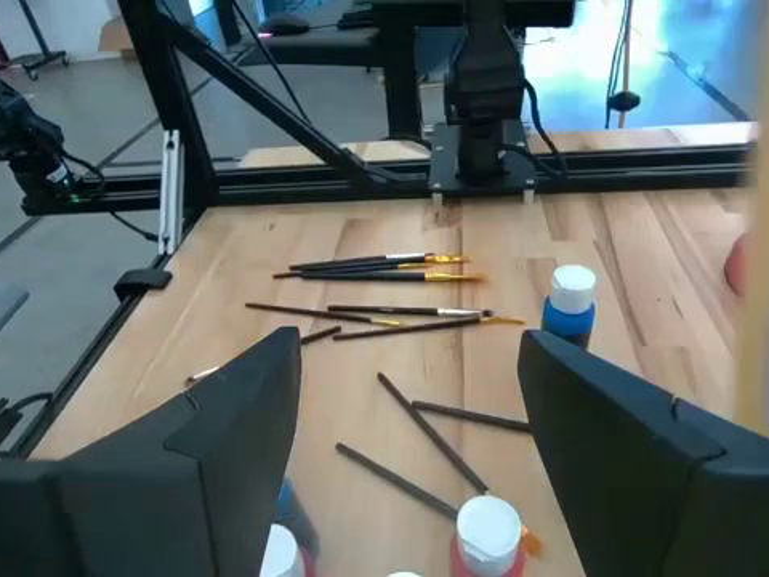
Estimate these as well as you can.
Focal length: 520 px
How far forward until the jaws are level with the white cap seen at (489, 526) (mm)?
It's 74 millimetres.

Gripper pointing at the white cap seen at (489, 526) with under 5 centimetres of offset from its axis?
no

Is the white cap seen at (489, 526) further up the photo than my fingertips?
No.

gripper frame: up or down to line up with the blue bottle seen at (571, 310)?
Shift down.

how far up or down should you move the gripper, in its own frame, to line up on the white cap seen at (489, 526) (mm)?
It's 114 millimetres down.

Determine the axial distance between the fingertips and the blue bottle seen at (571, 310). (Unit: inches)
It's 8.7 inches.

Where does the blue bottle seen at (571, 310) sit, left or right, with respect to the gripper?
For the blue bottle seen at (571, 310), it's right.

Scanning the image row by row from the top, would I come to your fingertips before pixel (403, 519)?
Yes.

